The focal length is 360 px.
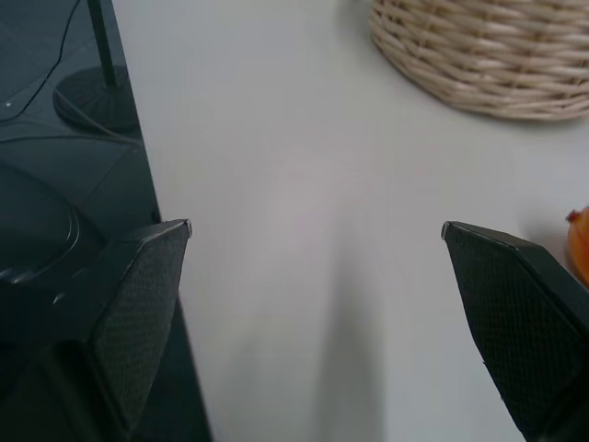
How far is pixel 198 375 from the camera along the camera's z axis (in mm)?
131

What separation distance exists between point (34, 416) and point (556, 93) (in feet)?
0.917

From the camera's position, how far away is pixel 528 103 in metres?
0.220

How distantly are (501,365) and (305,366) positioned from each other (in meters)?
0.078

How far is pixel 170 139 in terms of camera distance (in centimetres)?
21.2

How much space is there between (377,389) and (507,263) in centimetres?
8.2

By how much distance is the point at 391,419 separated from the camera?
5.02 inches

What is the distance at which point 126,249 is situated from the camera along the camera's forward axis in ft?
0.234

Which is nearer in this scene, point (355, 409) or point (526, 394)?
point (526, 394)

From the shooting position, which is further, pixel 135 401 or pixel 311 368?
pixel 311 368

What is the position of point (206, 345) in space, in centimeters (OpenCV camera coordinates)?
(-3.2, 4.8, 13.8)

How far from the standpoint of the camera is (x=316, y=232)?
0.583ft

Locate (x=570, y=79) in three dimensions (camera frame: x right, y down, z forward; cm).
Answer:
(16.5, -8.3, 21.2)

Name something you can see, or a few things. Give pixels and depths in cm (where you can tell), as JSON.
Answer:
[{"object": "basket", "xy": [487, 56], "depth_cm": 20.9}, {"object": "mango", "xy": [581, 245]}]

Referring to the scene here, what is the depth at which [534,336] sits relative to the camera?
0.211 ft

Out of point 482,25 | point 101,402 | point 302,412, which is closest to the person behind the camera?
point 101,402

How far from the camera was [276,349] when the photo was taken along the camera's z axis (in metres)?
0.140
